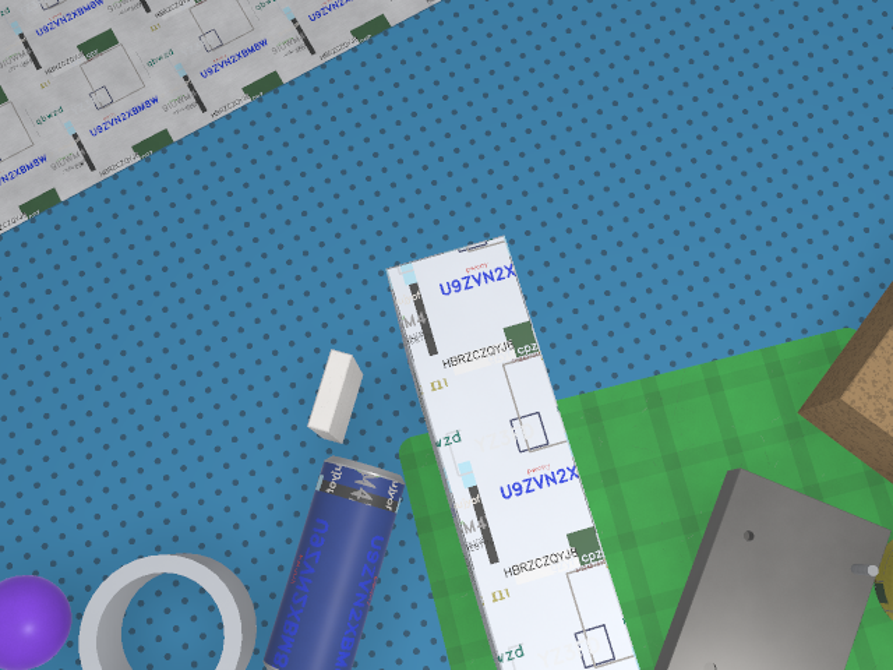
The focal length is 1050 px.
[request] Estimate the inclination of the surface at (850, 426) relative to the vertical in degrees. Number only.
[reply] 0
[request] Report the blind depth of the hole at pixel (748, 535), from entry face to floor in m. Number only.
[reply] 0.010
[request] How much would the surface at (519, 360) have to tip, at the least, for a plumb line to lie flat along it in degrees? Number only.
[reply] 90
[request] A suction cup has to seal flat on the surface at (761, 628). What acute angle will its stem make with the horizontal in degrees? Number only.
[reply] 90
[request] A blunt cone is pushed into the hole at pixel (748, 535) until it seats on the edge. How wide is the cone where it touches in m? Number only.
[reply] 0.006
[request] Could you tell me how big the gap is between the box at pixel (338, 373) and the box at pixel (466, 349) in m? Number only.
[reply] 0.031
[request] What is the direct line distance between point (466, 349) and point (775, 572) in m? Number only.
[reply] 0.308
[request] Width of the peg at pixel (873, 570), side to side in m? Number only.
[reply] 0.006
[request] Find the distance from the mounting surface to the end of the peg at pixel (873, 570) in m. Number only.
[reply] 0.026
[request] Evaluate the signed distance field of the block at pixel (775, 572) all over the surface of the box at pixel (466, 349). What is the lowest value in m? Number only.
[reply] 0.055
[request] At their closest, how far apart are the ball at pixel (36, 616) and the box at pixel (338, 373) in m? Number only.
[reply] 0.184
